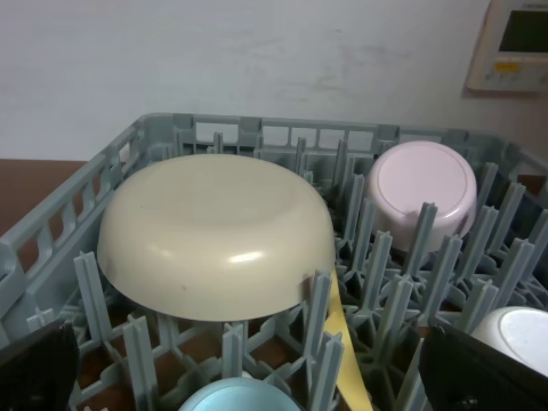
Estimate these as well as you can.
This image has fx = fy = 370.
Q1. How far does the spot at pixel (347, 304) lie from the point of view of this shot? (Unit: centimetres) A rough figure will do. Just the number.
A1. 35

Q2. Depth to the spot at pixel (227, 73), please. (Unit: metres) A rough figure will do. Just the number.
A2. 0.56

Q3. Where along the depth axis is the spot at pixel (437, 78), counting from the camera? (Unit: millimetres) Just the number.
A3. 585

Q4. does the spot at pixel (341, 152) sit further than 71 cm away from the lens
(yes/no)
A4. No

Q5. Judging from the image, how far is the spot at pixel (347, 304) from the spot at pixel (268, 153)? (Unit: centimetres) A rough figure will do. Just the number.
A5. 26

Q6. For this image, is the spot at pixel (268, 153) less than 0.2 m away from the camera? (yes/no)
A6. No

